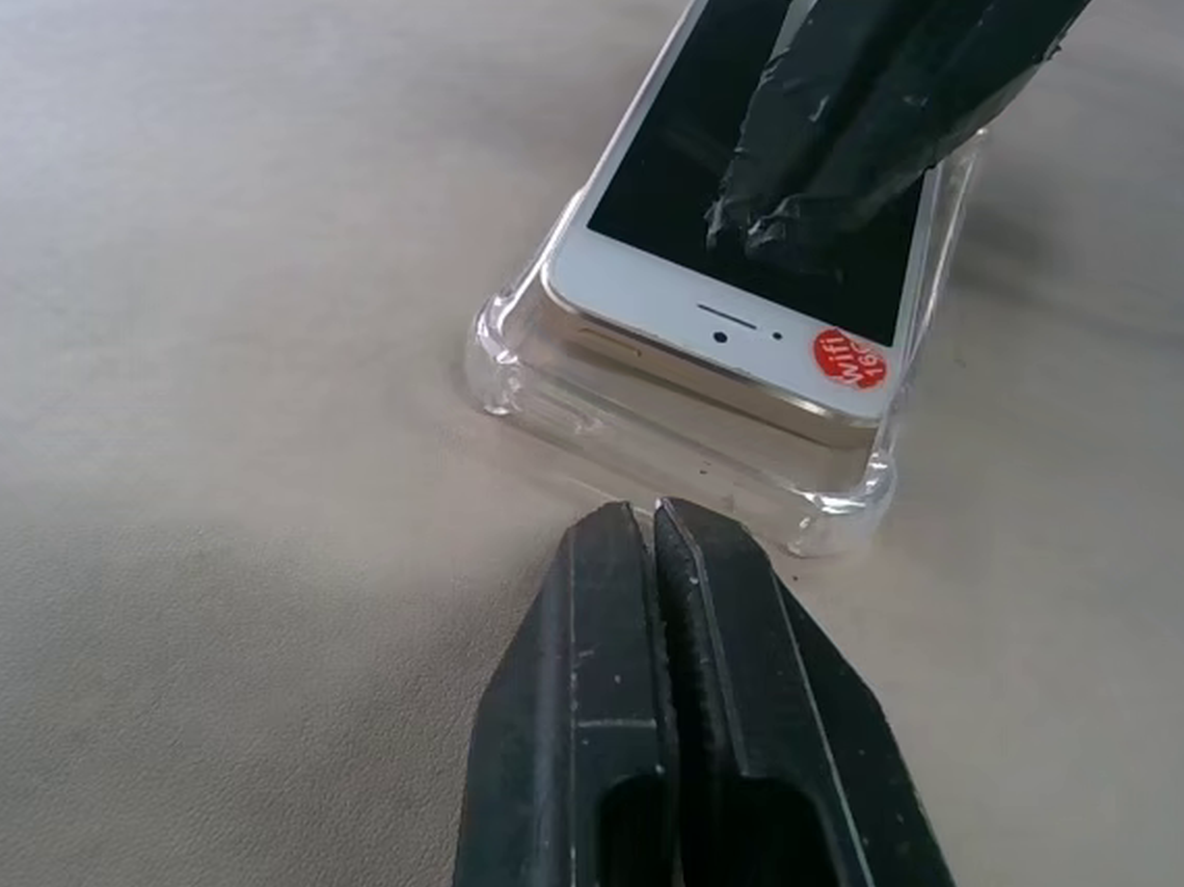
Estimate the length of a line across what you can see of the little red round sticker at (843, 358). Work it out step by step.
True size: about 1.0 cm
Opposite edges: (815, 343), (882, 380)
Apparent size = sqrt((882 - 815)^2 + (380 - 343)^2) = 77 px
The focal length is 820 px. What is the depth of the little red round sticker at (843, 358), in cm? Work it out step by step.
Depth = focal length * true size / apparent size = 820 * 1.0 / 77 = 10.6 cm
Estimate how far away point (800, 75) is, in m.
0.108
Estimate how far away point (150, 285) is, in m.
0.118
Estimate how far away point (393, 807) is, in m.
0.082
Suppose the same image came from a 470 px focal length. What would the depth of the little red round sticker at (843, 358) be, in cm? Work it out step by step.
Depth = focal length * true size / apparent size = 470 * 1.0 / 77 = 6.1 cm
